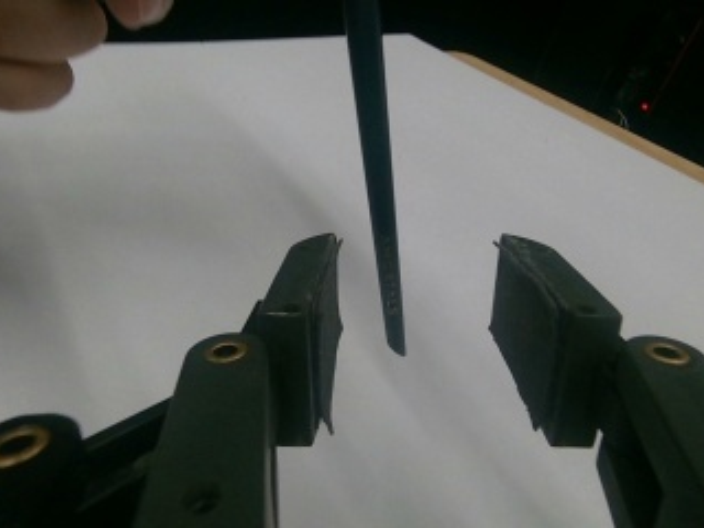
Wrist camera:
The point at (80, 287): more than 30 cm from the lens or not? no
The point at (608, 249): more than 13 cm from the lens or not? yes
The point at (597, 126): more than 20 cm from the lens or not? yes
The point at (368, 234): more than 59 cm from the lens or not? no
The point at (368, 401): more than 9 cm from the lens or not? yes
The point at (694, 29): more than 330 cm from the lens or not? no
